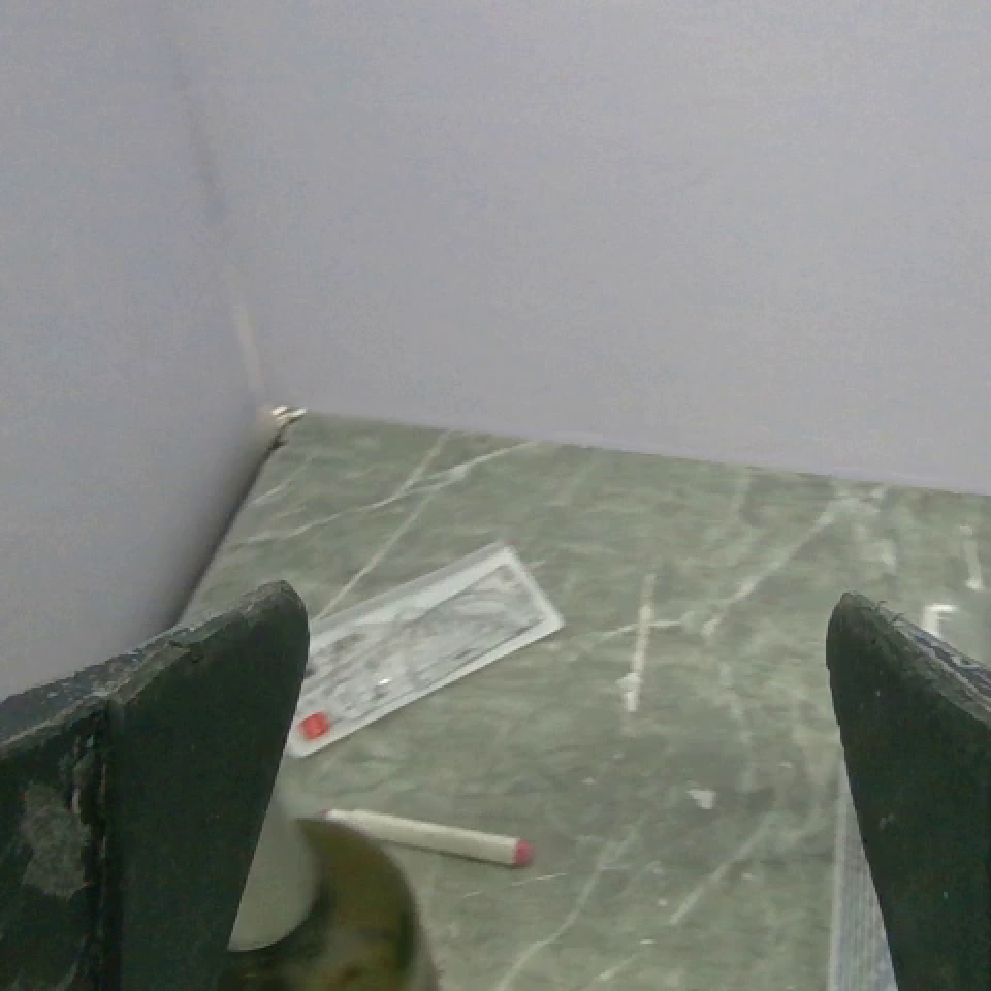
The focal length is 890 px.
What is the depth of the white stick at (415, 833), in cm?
46.2
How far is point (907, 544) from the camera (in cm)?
62.6
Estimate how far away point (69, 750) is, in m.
0.082
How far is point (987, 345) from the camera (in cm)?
58.9
